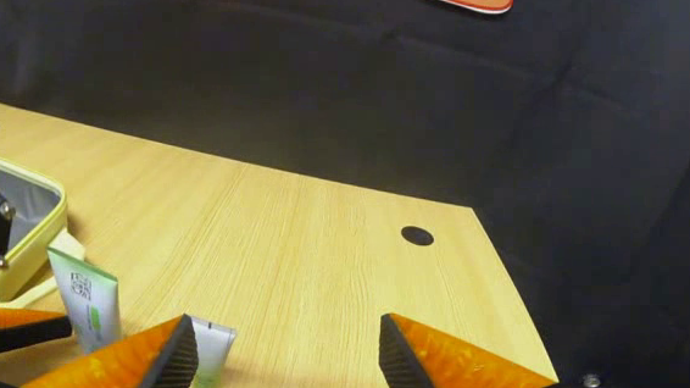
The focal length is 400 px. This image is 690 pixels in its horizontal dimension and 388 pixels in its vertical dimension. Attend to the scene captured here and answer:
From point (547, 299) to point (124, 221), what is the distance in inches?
34.79

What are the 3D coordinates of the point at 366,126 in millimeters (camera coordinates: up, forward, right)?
(121, 628, 36)

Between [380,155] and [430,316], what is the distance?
315 mm

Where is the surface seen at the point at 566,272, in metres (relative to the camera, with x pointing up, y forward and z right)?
(-0.196, 0.779, 0.495)

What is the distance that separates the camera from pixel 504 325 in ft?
1.538

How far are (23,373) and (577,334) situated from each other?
1078 mm

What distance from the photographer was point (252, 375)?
328 millimetres

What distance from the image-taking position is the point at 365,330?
418mm

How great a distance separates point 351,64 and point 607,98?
437 millimetres

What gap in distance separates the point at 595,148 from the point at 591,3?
277 millimetres

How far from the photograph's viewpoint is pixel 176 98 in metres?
0.621

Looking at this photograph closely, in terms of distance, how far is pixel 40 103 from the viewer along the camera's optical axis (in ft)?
2.113

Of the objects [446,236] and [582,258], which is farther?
[582,258]

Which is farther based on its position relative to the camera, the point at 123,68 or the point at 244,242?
the point at 123,68

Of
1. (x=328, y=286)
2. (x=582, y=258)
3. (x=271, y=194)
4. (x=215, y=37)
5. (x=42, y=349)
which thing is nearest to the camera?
(x=42, y=349)

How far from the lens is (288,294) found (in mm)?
441

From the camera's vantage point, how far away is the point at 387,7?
0.505 m

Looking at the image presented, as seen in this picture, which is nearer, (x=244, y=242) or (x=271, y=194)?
(x=244, y=242)

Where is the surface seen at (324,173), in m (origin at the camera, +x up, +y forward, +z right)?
(0.040, 0.693, -0.033)

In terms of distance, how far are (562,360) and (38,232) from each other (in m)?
1.172

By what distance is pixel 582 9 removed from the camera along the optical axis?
1.553 feet

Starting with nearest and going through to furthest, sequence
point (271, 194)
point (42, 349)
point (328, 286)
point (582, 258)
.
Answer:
point (42, 349)
point (328, 286)
point (271, 194)
point (582, 258)

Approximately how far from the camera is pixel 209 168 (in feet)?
2.175
